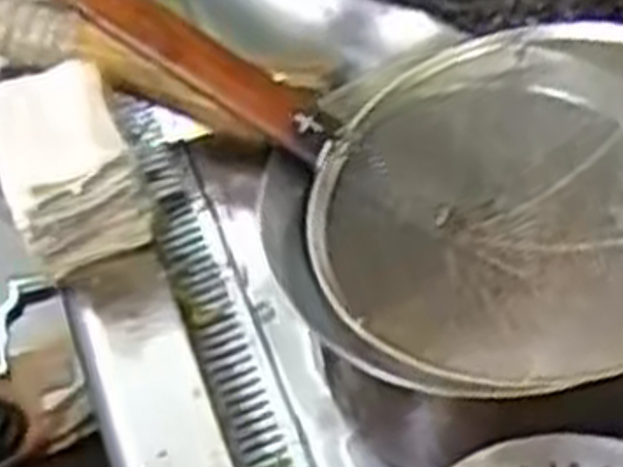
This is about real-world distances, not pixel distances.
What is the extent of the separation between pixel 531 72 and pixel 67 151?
0.34 m

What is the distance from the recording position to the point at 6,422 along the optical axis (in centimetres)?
164.8

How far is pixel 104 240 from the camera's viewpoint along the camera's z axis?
97.8 cm

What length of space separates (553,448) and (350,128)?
0.24 metres

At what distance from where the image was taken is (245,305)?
1.01 metres

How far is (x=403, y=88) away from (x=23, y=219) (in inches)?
10.73

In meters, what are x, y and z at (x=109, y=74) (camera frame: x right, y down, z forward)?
(-0.161, -0.128, 1.098)

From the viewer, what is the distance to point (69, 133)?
1.00 meters

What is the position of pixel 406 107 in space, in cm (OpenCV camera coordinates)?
(6.4, -8.4, 89.8)

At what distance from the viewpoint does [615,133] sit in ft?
2.82

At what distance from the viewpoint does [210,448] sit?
886mm

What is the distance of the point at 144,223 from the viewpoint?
972 millimetres

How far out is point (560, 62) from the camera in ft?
2.88

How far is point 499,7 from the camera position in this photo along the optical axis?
1.07m

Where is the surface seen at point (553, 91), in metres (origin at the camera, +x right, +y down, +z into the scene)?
(0.161, -0.094, 0.883)

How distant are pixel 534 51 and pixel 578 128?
5.9cm
